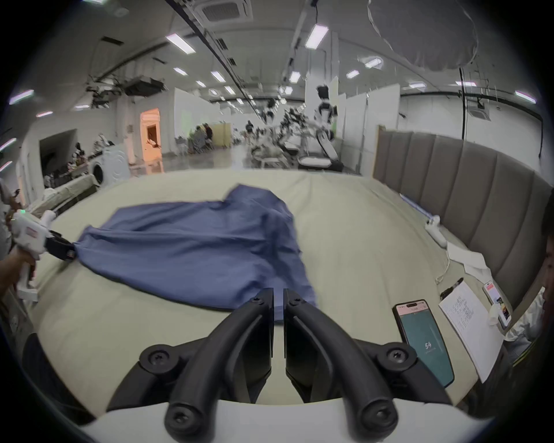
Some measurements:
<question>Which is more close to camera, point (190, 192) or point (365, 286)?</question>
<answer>Point (365, 286).</answer>
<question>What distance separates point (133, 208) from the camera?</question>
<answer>426 mm.</answer>
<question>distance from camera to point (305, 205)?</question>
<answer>515 mm.</answer>
